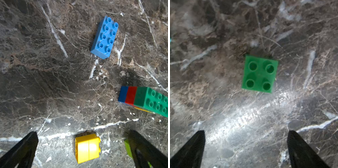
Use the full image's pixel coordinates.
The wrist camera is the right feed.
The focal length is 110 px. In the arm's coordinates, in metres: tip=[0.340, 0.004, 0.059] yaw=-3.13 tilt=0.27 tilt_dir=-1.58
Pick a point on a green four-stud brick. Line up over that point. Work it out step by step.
Green four-stud brick: pixel (259, 74)
Spot straight below the gripper: (245, 107)
Error right in the picture: about 0.014 m
Error up in the picture: about 0.045 m
Picture right, in the arm's axes = (cos(yaw), sin(yaw)) = (cos(-3.13), sin(-3.13)) = (-1.000, -0.012)
Picture up, in the arm's axes = (-sin(yaw), cos(yaw)) = (0.012, -1.000)
Move = error right * picture right + error up * picture up = 0.014 * (-1.000, -0.012) + 0.045 * (0.012, -1.000) = (-0.013, -0.045) m
Goal = tip + move = (0.340, 0.004) + (-0.013, -0.045) = (0.327, -0.041) m
Length of the move = sqrt((-0.013)^2 + (-0.045)^2) = 0.047 m
Lined up before the move (within 0.02 m)? 0.047 >= 0.02, so no
